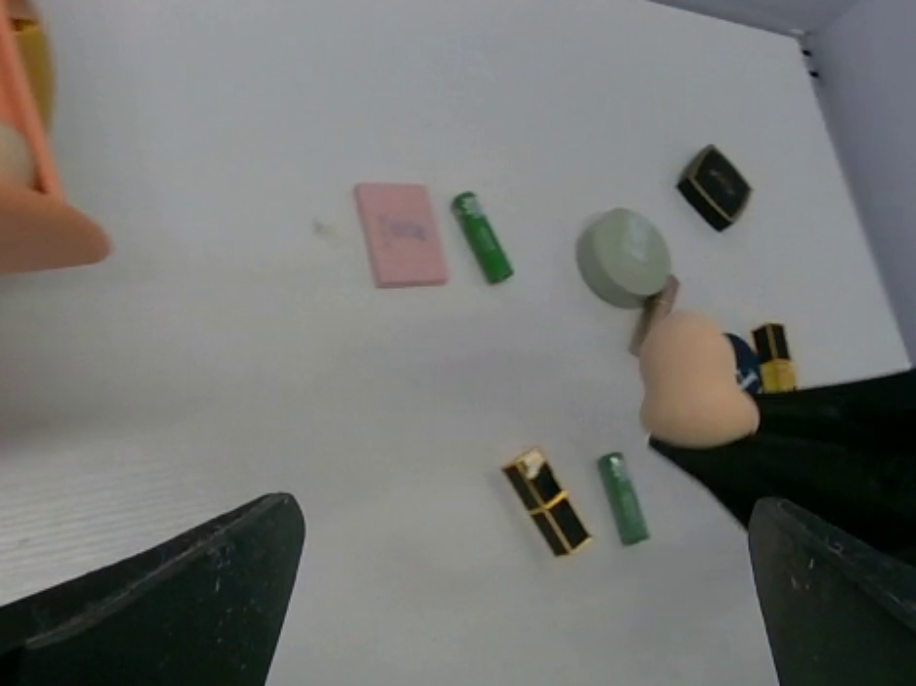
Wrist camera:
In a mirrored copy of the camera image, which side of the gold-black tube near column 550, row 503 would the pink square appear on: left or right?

right

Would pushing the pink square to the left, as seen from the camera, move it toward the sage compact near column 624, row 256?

no

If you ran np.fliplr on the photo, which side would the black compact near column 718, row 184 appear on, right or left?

left

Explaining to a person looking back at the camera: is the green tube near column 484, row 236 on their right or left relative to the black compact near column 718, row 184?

right

